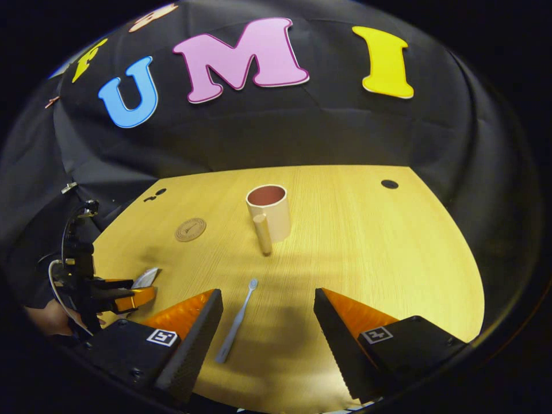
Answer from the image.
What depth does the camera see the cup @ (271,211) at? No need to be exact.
Looks like 32 centimetres.
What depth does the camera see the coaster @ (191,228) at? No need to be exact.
Looks like 45 centimetres.
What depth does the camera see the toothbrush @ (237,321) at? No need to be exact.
Looks like 22 centimetres.
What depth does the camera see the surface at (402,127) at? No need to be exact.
Looks like 42 centimetres.
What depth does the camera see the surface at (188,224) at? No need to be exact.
Looks like 46 centimetres.
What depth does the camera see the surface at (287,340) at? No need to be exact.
Looks like 19 centimetres.
